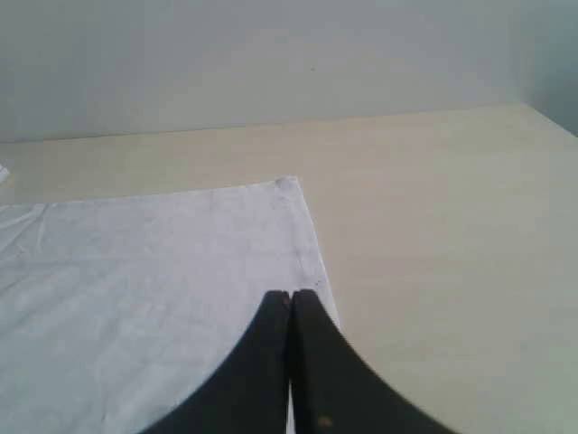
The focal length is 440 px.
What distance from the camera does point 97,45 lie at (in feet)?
1.92

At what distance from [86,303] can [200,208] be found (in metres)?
0.16

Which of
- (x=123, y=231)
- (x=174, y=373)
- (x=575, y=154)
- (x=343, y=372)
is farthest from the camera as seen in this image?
(x=575, y=154)

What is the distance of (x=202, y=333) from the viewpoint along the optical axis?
34.5 cm

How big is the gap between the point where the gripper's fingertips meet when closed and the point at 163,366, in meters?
0.24

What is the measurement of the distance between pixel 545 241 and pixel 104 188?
478 millimetres

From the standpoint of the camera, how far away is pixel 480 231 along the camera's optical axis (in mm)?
437

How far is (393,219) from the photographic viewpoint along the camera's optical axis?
0.46 m

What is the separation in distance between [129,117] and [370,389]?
65.0 cm

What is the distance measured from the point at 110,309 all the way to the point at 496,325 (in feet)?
1.00

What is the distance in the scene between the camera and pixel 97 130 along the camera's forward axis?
2.183ft

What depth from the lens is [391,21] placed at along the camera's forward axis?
0.59m

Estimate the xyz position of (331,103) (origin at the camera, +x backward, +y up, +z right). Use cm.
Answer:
(-66.4, 14.4, 6.6)

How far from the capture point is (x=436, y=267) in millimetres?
396

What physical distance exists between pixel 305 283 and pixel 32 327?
21.9cm

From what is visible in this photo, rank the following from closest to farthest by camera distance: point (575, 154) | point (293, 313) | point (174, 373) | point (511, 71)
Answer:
point (293, 313)
point (174, 373)
point (575, 154)
point (511, 71)

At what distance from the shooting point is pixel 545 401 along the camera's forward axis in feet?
0.94

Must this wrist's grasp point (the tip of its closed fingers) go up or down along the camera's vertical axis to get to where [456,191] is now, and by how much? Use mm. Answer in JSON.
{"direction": "up", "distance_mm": 44}

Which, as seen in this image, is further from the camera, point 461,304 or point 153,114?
point 153,114

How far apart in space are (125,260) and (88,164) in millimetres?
229

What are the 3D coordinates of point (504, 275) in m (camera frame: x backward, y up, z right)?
(-0.384, -0.064, 0.185)

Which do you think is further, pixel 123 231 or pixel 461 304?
pixel 123 231

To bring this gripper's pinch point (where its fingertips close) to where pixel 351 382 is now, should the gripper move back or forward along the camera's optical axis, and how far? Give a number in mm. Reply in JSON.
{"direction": "back", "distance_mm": 46}

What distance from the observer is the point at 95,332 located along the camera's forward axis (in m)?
0.35

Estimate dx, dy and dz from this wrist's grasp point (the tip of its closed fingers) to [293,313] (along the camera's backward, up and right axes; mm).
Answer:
(20, 8, 0)

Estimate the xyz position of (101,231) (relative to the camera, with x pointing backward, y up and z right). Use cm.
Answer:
(-46.3, -3.3, -19.2)
